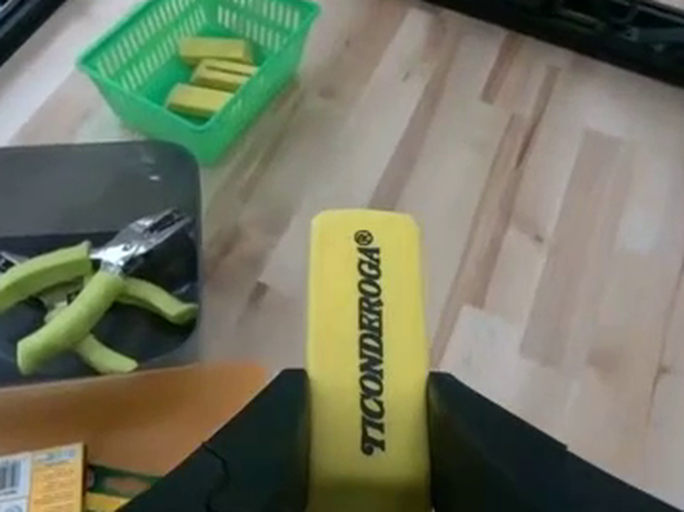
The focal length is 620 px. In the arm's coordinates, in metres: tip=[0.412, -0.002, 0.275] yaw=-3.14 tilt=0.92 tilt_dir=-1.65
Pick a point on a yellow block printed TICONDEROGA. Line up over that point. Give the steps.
Yellow block printed TICONDEROGA: at (364, 370)
Spot straight below the gripper: (365, 399)
Gap right in the picture ≈ -0.002 m
Gap up in the picture ≈ 0.000 m
Picture right, in the arm's axes = (cos(yaw), sin(yaw)) = (cos(-3.14), sin(-3.14)) = (-1.000, -0.002)
Picture up, in the arm's axes = (-sin(yaw), cos(yaw)) = (0.002, -1.000)
Move = gap right * picture right + gap up * picture up = -0.002 * (-1.000, -0.002) + 0.000 * (0.002, -1.000) = (0.002, 0.000) m
Target = tip + move = (0.412, -0.002) + (0.002, 0.000) = (0.414, -0.002) m
Distance to move = sqrt(0.002^2 + 0.000^2) = 0.002 m
Lined up before the move (within 0.02 m)? 0.002 < 0.02, so yes
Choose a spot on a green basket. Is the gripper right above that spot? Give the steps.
Green basket: at (132, 58)
Spot straight below the gripper: (365, 399)
Gap right in the picture ≈ -0.119 m
Gap up in the picture ≈ 0.344 m
Picture right, in the arm's axes = (cos(yaw), sin(yaw)) = (cos(-3.14), sin(-3.14)) = (-1.000, -0.002)
Picture up, in the arm's axes = (-sin(yaw), cos(yaw)) = (0.002, -1.000)
Move = gap right * picture right + gap up * picture up = -0.119 * (-1.000, -0.002) + 0.344 * (0.002, -1.000) = (0.120, -0.344) m
Target = tip + move = (0.412, -0.002) + (0.120, -0.344) = (0.532, -0.346) m
Distance to move = sqrt(0.120^2 + (-0.344)^2) = 0.364 m
Lined up (within 0.02 m)? 0.364 >= 0.02, so no
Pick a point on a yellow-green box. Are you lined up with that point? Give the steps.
Yellow-green box: at (21, 484)
Spot straight below the gripper: (365, 399)
Gap right in the picture ≈ -0.135 m
Gap up in the picture ≈ 0.044 m, after correcting for the viewing angle (in raw pixels, the point is below the landing spot)
Picture right, in the arm's axes = (cos(yaw), sin(yaw)) = (cos(-3.14), sin(-3.14)) = (-1.000, -0.002)
Picture up, in the arm's axes = (-sin(yaw), cos(yaw)) = (0.002, -1.000)
Move = gap right * picture right + gap up * picture up = -0.135 * (-1.000, -0.002) + 0.044 * (0.002, -1.000) = (0.135, -0.044) m
Target = tip + move = (0.412, -0.002) + (0.135, -0.044) = (0.547, -0.046) m
Distance to move = sqrt(0.135^2 + (-0.044)^2) = 0.142 m
Lined up (within 0.02 m)? 0.142 >= 0.02, so no
